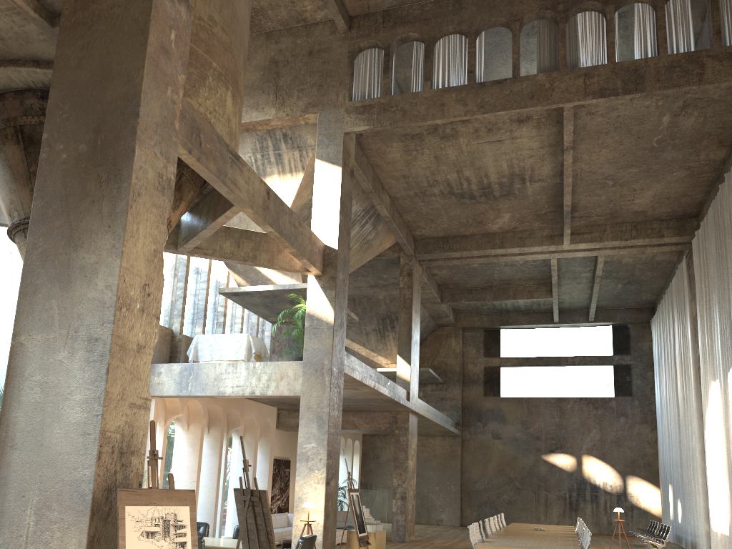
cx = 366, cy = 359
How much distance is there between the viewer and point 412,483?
1913 cm

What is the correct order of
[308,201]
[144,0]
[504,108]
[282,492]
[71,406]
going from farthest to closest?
1. [282,492]
2. [308,201]
3. [504,108]
4. [144,0]
5. [71,406]

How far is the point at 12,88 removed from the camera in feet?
26.0

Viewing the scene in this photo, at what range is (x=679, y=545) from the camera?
2145 cm

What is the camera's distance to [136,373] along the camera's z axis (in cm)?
560

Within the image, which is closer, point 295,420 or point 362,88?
point 362,88

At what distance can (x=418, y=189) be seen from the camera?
16.7m

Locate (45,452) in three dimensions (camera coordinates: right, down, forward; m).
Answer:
(-2.70, 0.79, 5.28)

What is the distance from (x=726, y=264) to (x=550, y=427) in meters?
13.7

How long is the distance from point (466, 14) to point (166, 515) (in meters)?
11.8

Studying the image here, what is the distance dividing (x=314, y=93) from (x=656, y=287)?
16.2m

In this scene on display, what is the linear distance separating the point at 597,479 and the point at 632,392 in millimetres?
3895

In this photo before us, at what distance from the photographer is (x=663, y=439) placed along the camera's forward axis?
23.3 m

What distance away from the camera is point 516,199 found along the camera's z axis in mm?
17038

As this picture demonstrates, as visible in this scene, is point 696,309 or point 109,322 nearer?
point 109,322

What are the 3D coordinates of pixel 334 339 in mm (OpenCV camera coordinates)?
(-621, -395, 12259)

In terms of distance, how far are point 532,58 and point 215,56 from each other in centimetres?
1197

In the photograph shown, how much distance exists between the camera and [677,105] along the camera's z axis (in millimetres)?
12630

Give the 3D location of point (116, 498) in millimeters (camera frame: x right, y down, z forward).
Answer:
(-2118, 1180, 5326)

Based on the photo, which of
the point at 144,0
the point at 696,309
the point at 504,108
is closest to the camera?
the point at 144,0

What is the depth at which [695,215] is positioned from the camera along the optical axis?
1751 centimetres

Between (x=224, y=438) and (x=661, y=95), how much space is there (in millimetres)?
13219

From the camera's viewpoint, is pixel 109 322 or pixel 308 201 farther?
pixel 308 201
